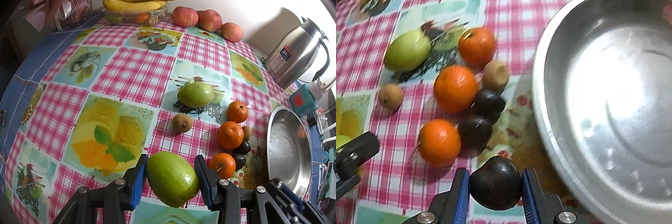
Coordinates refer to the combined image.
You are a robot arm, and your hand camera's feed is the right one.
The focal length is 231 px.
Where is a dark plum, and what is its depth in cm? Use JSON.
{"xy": [494, 182], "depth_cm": 10.8}
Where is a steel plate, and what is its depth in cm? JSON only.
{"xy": [648, 113], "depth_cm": 16.8}
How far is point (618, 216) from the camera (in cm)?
12.3
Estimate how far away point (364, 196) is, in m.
0.198
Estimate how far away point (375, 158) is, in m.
0.211
